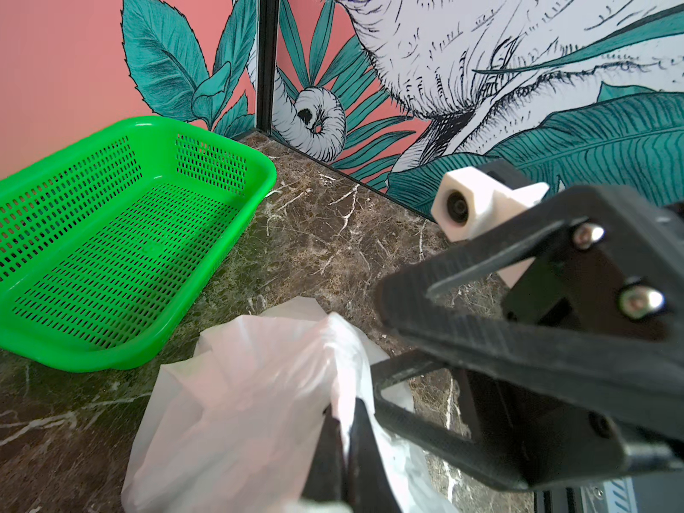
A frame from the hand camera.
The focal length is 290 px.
Query: Depth estimate for the point at [310, 225], please. (Unit: centimeters)
Result: about 55.7 centimeters
Query: Roughly how far is the point at [640, 119] from the point at [436, 295] in the actual scene (centimeters)?
Result: about 64.5 centimeters
Query: Work out how far the point at [640, 119] is from the camera's viewpoint. (Unit: centimeters)
Result: about 47.0 centimeters
Query: How far away from the viewer does the point at [564, 191] sit (centimeters)?
Result: about 9.1 centimeters
Query: Of the point at [588, 429] and the point at [582, 42], which has the smaller depth?
Result: the point at [588, 429]
Query: Tell me how far into the scene the point at [475, 278] sits, measured from the camera. (Unit: centimeters)
Result: about 8.8 centimeters
Query: camera to the point at [436, 295] distance pls
(Unit: centimeters)
Result: about 8.4 centimeters
